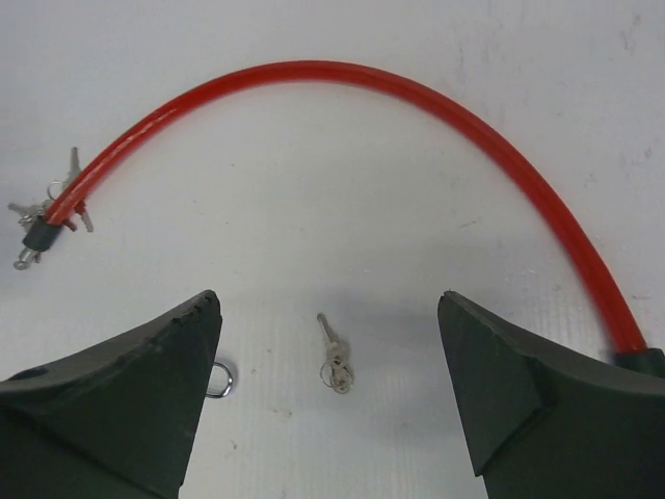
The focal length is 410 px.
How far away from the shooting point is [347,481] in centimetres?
22.8

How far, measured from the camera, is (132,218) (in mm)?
308

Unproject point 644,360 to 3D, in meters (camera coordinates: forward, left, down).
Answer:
(0.191, -0.148, 0.051)

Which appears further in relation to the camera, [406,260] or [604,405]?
[406,260]

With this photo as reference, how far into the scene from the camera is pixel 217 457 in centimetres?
25.4

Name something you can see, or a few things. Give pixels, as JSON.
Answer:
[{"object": "red cable", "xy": [364, 78]}]

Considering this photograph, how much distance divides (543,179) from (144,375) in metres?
0.218

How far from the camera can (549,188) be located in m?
0.219

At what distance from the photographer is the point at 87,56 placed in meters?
0.355

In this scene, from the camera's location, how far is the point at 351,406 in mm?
235

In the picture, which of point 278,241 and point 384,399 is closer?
point 384,399

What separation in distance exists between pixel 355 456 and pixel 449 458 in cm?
5.2

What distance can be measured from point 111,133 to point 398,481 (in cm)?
33.1

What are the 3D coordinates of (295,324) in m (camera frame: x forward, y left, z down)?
(0.254, 0.024, 0.045)

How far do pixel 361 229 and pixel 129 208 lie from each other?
0.609 ft

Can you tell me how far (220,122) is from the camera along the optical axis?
29.8 centimetres

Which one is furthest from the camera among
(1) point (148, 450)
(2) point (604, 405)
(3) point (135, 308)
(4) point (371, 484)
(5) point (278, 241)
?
(3) point (135, 308)

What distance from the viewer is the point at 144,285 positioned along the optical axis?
0.963ft
